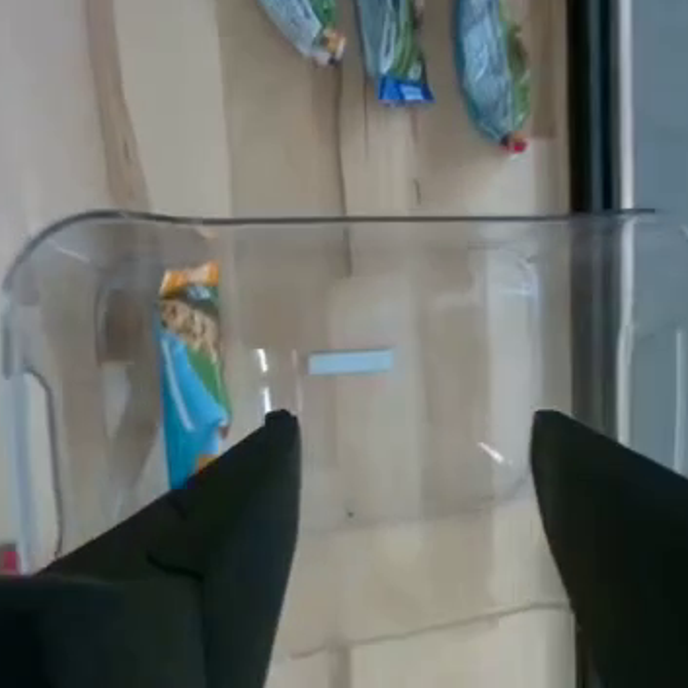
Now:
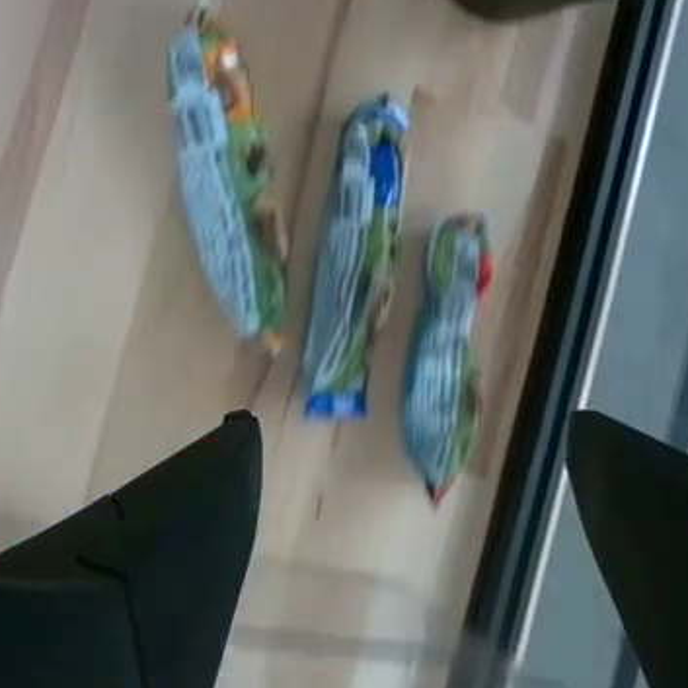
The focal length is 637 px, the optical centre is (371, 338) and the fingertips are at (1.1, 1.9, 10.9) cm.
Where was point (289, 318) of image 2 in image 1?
[343, 20]
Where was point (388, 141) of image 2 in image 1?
out of view
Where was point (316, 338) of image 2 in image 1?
[370, 32]
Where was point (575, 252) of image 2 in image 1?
out of view
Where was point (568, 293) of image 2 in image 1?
out of view
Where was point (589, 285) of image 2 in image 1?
out of view
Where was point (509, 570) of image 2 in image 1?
[596, 179]
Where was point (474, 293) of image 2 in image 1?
out of view
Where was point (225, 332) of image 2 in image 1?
[296, 58]
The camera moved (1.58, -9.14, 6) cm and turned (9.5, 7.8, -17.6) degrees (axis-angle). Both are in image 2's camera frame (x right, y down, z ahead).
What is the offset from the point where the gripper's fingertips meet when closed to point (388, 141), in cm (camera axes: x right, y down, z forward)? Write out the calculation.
Same point in image 1: out of view, so can't triangulate
Depth ≈ 25.6 cm
Right of the camera = (x - centre x) × depth / focal length = (388 - 371) × 25.6 / 637 = 0.7 cm
Down from the camera = (y - centre y) × depth / focal length = (141 - 338) × 25.6 / 637 = -7.9 cm
From the fingertips = (right, down, depth) - fingertips = (0.7, -7.9, 25.6) - (1.1, 1.9, 10.9) = (-0.4, -9.8, 14.7) cm
Would closing now pinch that exact spot? no
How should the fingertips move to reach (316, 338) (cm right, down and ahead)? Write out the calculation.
Same point in image 1: (370, 32)
Lens distortion: small
Without the rotation = (370, 32) rotated by (-9.5, -7.8, 17.6) degrees = (359, 152)
Shift in y = 152 - 338 = -186 px
Pixels from centre = 152 - 338 = -186 px
Depth = (focal length × move down - pixels from centre × move ahead) / shift = (637 × (-9.14) - (-186) × 6) / (-186) = (-5822.18 - (-1116)) / (-186) = -4706.18 / (-186) = 25.3 cm
Right of the camera = (x - centre x) × depth / focal length = (316 - 371) × 25.3 / 637 = -2.2 cm
Down from the camera = (y - centre y) × depth / focal length = (338 - 338) × 25.3 / 637 = 0.0 cm
From the fingertips = (right, down, depth) - fingertips = (-2.2, 0.0, 25.3) - (1.1, 1.9, 10.9) = (-3.3, -1.9, 14.4) cm
Would closing now pinch that exact spot? no
